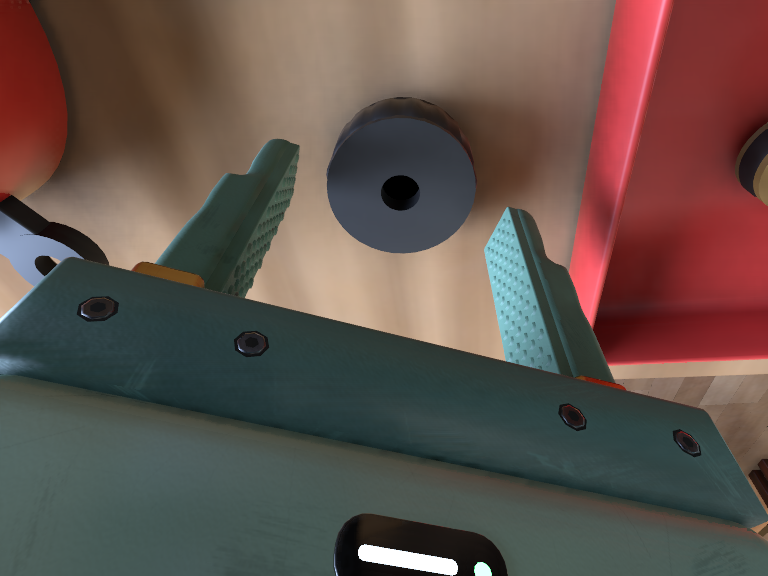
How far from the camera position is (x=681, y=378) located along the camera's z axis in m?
1.458

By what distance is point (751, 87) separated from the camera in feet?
0.462

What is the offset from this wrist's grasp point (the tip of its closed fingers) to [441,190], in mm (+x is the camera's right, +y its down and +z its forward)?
(15, -4, 3)

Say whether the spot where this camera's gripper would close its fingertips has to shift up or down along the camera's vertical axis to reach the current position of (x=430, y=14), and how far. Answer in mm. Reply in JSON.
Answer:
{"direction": "up", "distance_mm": 57}

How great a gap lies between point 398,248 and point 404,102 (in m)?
0.054

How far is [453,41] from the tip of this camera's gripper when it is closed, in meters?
0.055

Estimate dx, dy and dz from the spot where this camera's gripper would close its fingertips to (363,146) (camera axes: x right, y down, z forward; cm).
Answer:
(-1.2, -1.7, -0.6)

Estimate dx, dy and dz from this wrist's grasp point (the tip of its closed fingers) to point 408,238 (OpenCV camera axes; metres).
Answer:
(0.004, 0.011, 0.017)

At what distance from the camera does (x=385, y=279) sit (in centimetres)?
21.0

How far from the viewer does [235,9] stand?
139 millimetres

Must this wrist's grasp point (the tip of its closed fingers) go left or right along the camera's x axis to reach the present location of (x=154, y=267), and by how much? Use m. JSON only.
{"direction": "left", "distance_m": 0.047}

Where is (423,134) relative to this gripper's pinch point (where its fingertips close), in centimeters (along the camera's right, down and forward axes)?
(0.8, -2.0, -1.0)

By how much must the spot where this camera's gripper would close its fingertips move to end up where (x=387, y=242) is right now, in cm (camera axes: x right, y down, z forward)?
(-0.4, 1.3, 1.9)

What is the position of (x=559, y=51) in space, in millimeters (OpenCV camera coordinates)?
(59, -79, 141)

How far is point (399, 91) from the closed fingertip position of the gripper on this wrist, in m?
0.040

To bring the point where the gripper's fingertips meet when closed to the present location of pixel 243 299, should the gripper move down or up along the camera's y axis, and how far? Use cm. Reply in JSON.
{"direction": "down", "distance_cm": 3.3}

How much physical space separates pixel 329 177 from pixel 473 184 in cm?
5.1

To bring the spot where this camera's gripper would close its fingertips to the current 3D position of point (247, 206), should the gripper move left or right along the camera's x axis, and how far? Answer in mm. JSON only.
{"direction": "left", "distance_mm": 39}

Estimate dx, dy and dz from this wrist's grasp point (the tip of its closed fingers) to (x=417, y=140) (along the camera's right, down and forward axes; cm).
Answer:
(0.6, -1.8, -0.8)
